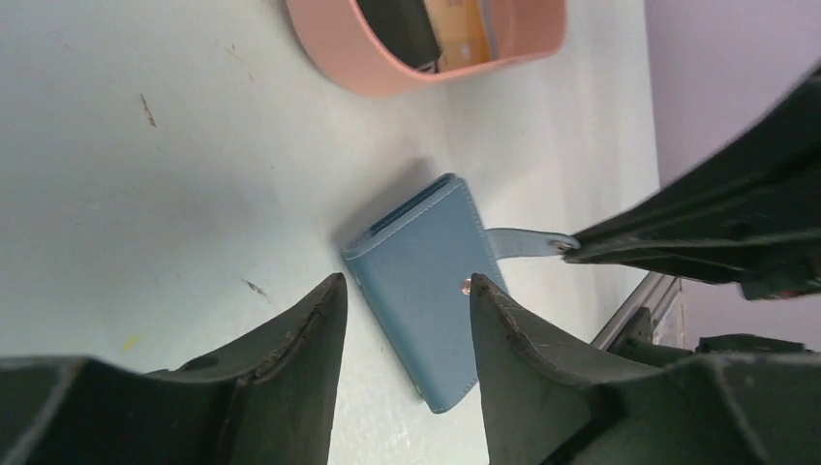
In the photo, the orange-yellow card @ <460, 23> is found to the right of the gripper.
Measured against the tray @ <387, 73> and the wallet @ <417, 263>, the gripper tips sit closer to the wallet.
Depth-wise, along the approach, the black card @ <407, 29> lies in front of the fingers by 13 centimetres.
